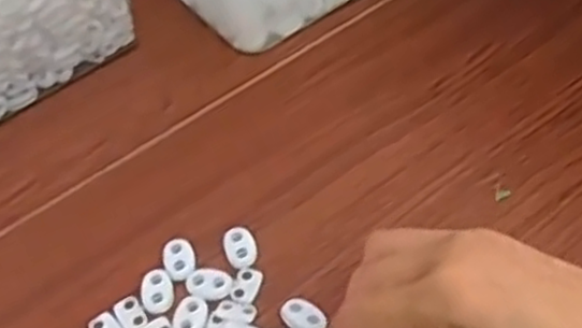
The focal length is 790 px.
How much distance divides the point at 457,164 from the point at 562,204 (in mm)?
57

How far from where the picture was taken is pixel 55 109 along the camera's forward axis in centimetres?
47.3

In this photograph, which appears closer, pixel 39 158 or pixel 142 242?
pixel 142 242

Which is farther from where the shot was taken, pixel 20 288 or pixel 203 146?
pixel 203 146

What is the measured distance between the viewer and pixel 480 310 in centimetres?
27.4

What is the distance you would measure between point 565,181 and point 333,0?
0.184m

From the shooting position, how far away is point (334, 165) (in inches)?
16.82

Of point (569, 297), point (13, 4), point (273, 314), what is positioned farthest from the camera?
point (13, 4)

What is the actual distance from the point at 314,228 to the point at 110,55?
182 mm

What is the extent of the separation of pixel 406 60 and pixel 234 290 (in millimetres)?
179

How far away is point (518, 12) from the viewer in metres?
0.492

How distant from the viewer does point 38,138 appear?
0.460 m

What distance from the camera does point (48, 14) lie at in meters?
0.441

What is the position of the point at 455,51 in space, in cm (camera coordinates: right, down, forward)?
(9.9, -6.8, 47.6)

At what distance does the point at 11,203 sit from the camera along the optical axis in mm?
431

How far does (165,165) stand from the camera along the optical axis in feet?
1.434

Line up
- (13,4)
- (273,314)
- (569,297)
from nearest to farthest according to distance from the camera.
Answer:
(569,297), (273,314), (13,4)

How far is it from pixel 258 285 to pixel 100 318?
0.078 m

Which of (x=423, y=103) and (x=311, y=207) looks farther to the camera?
(x=423, y=103)

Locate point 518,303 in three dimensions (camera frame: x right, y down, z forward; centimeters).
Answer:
(7.9, 4.8, 27.6)

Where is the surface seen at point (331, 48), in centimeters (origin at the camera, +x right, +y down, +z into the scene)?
(2.4, -6.9, 47.9)

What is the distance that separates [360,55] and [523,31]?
100mm

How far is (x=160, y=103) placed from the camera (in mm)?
468
